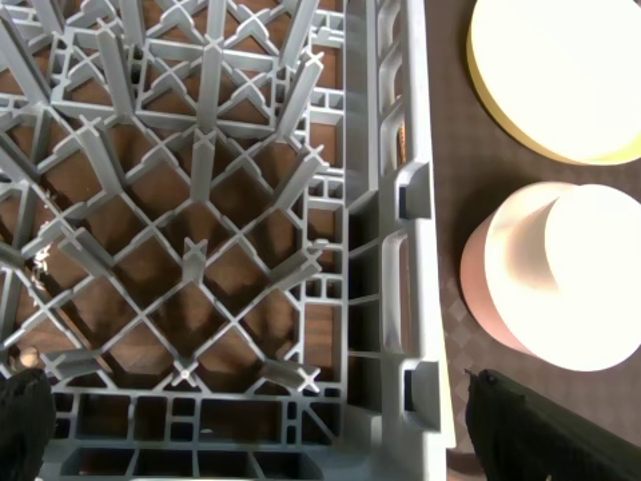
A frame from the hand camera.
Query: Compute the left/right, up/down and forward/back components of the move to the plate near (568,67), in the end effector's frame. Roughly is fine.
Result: Move the gripper 0.26m to the right, 0.04m up and 0.32m forward.
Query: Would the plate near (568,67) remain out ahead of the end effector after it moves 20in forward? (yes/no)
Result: no
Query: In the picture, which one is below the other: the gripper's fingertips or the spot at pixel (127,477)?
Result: The spot at pixel (127,477) appears below the gripper's fingertips in the picture.
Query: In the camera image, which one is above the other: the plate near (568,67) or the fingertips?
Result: In the camera image, the plate near (568,67) is above the fingertips.
